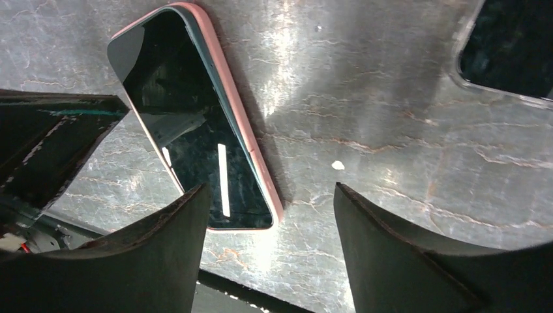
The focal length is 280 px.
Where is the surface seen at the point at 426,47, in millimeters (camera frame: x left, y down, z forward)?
(-70, -50, 129)

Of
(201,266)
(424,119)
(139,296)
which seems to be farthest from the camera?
(201,266)

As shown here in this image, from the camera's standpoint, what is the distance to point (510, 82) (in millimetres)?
117

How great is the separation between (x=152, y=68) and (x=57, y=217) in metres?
0.273

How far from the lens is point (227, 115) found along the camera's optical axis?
0.162 metres

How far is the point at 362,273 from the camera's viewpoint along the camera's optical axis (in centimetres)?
10.4

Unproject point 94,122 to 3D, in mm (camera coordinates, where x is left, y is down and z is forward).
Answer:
(111, -22, 172)

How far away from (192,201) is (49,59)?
0.632 ft

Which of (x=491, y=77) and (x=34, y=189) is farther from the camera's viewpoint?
(x=34, y=189)

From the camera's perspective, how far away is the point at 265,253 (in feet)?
0.762

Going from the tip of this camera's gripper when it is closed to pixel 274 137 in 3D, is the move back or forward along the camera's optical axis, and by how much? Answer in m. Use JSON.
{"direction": "forward", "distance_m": 0.029}

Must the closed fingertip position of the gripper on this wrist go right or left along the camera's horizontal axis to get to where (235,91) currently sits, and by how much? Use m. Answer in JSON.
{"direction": "left", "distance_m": 0.021}

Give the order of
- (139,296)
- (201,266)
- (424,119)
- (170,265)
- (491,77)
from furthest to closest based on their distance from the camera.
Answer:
(201,266)
(424,119)
(491,77)
(170,265)
(139,296)

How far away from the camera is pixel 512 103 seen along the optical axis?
127mm

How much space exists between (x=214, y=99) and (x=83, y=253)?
113mm

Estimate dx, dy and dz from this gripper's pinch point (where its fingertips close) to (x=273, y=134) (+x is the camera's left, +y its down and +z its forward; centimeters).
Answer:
(-0.1, -3.2, 2.8)

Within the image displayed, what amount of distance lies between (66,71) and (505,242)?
0.317 m

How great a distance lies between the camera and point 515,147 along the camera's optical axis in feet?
0.443

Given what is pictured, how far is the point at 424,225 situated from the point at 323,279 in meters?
0.092

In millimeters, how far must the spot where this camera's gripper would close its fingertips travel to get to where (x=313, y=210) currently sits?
57

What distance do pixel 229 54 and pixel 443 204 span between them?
15.0 cm

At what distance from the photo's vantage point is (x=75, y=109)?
16.1 centimetres

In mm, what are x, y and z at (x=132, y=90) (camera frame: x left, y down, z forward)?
(93, -43, 182)

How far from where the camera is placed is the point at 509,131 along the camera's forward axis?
13.3cm

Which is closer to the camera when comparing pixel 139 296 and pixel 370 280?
pixel 139 296

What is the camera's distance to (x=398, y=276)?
7.4cm

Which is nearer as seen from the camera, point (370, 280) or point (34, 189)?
point (370, 280)
